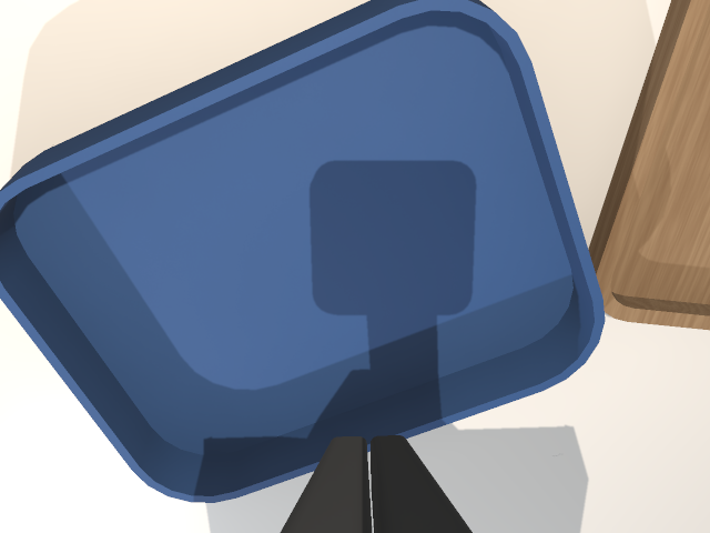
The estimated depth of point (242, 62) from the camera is 23.6 centimeters.
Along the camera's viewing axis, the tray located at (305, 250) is 27.2 centimeters out.
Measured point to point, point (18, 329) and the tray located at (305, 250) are 11.8 centimeters apart.
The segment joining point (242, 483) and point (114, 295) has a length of 9.1 centimeters.
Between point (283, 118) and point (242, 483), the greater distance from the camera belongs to point (242, 483).
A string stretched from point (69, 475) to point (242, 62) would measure 20.0 centimeters.
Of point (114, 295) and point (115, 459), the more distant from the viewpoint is point (115, 459).
